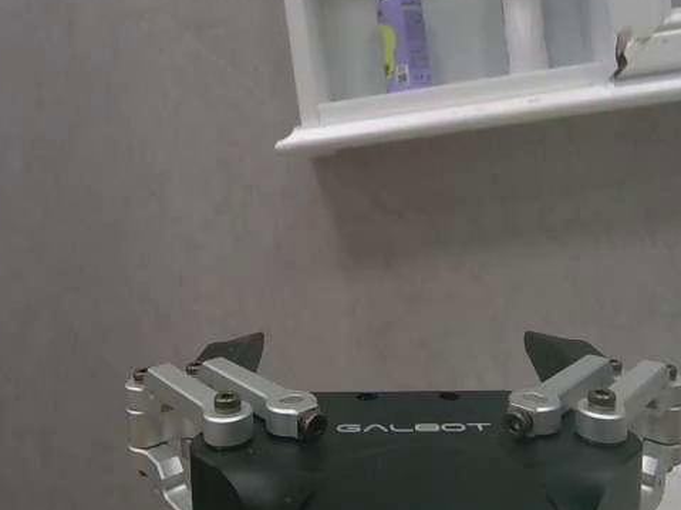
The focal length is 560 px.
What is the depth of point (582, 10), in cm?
55.1
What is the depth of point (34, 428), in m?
0.672
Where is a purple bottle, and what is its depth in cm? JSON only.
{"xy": [400, 14], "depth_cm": 51.7}
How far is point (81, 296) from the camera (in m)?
0.653
